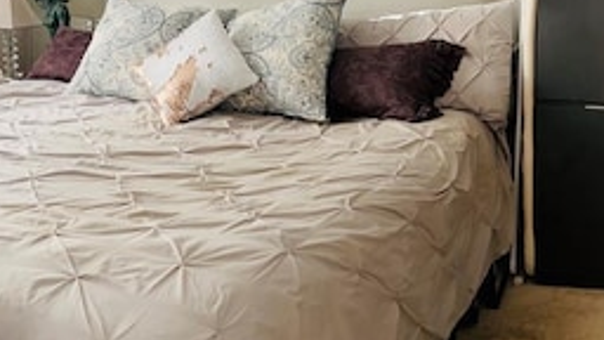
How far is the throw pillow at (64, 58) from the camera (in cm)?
424.2
